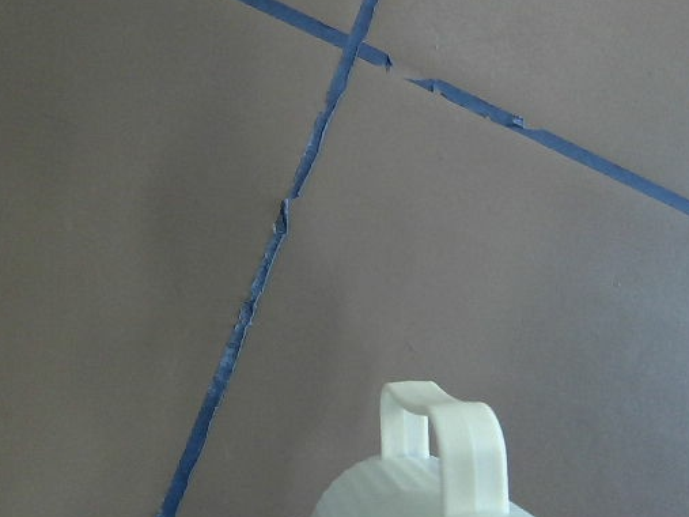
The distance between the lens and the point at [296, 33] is 0.39 m.
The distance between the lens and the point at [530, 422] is 0.43 m.
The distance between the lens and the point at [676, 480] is 0.45 m.
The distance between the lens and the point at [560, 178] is 0.43 m.
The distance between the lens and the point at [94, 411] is 0.37 m.
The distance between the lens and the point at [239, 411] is 0.38 m.
